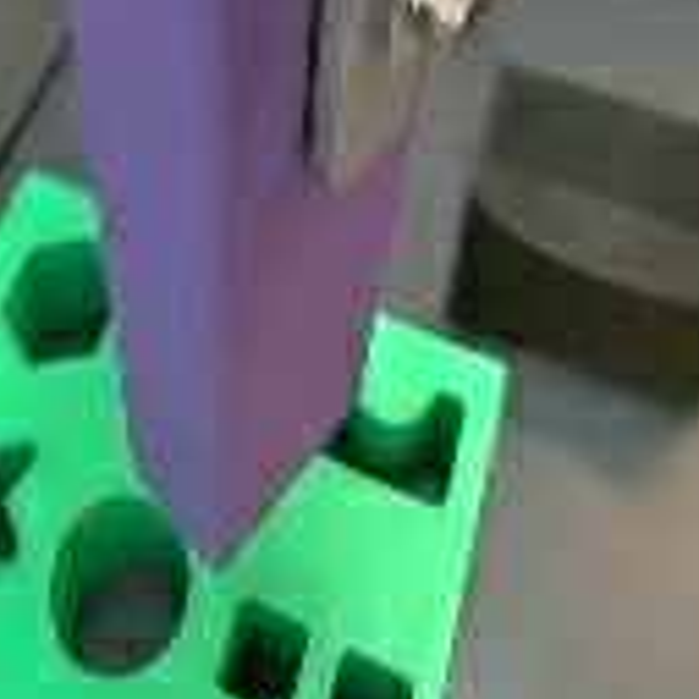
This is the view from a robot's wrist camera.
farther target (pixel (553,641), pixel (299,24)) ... Pixel (553,641)
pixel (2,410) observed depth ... 34.4cm
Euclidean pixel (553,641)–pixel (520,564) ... 2.7cm
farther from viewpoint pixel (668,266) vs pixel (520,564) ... Pixel (668,266)
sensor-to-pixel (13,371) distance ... 35.1cm
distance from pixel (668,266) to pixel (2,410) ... 32.3cm
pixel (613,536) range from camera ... 39.5cm
